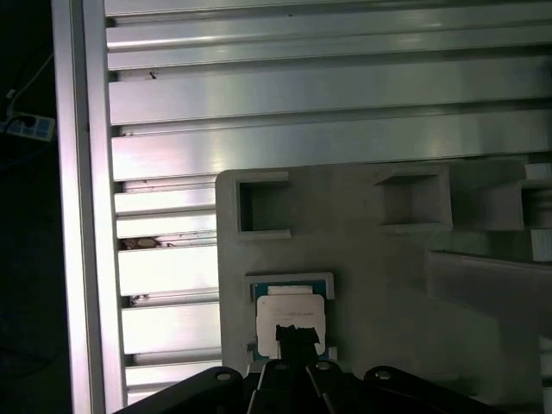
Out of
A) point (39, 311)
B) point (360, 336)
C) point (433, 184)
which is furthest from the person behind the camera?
point (39, 311)

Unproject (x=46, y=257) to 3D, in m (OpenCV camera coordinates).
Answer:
(-0.701, 0.141, 1.030)

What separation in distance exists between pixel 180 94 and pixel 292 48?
87 millimetres

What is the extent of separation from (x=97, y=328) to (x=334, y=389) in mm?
198

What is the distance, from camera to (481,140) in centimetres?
24.3

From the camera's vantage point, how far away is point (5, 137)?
1.035 m

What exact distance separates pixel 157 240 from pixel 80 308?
6.9 cm

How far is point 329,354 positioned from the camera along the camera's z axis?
0.217 meters

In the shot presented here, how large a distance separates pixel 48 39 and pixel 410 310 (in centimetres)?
132.2

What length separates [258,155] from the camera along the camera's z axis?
0.239 metres

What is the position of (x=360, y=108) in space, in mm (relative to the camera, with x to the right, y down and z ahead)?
(60, -73, 242)

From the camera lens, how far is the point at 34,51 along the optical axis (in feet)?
3.511

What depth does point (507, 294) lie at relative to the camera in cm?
15.6

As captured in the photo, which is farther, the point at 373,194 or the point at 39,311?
the point at 39,311

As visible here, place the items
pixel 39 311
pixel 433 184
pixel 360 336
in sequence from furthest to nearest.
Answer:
pixel 39 311 > pixel 360 336 > pixel 433 184

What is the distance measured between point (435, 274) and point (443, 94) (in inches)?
5.06

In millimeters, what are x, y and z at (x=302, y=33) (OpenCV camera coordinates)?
(19, -128, 245)

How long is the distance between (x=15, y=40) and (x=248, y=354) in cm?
133.5

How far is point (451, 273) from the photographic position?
0.671 ft

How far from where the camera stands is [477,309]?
0.594 feet

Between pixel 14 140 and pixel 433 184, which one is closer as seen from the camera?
pixel 433 184

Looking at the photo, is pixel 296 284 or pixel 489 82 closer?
pixel 296 284

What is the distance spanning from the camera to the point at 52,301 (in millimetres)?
1028
